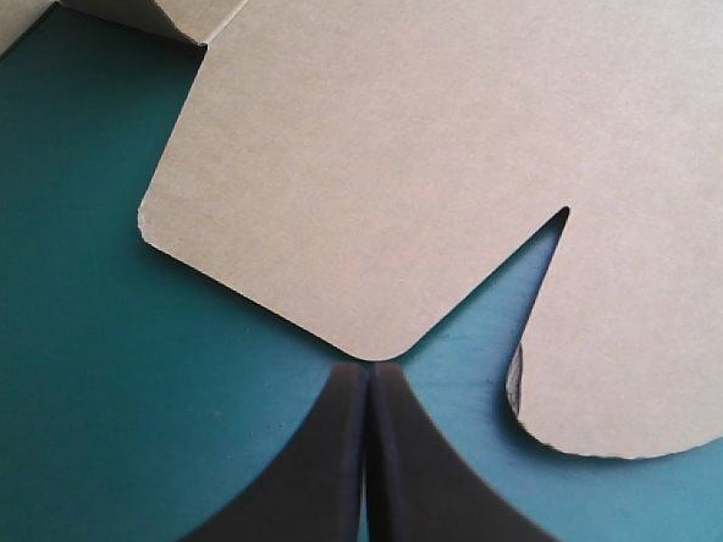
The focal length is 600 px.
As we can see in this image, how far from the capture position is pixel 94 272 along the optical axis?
24.2cm

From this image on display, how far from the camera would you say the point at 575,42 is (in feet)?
0.95

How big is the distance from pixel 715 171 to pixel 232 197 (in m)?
0.20

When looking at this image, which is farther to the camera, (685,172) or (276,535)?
(685,172)

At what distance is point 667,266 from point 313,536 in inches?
8.42

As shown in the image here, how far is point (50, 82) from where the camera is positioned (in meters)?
0.28

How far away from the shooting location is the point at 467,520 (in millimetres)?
70

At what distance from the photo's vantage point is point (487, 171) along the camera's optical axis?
0.26m

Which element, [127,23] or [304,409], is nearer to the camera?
[304,409]

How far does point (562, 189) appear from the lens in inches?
9.89

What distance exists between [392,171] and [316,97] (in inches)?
2.06

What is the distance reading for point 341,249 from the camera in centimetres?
24.3

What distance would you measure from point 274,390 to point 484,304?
87 mm

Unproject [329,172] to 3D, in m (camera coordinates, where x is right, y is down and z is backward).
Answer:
(-0.014, -0.043, -0.259)

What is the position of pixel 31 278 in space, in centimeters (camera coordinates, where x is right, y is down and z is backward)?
(-13.1, 0.3, -24.1)

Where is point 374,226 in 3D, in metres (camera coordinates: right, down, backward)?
(0.005, -0.018, -0.247)

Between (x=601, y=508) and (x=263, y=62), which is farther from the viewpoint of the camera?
(x=263, y=62)

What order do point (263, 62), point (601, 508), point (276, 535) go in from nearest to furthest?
1. point (276, 535)
2. point (601, 508)
3. point (263, 62)

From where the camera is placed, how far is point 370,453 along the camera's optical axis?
0.10 metres

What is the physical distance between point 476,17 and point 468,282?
5.49 inches

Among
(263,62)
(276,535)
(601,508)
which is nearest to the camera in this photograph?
(276,535)

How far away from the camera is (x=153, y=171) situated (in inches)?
10.25

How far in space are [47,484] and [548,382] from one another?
17.8 centimetres
